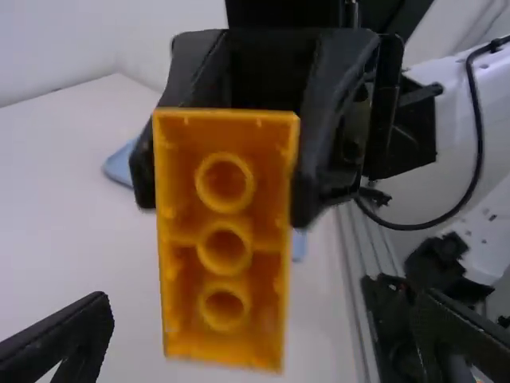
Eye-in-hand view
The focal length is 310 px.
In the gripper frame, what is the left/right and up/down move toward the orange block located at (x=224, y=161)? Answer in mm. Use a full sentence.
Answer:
The gripper is lined up with the orange block once it moves 9 mm to the left and 49 mm up.
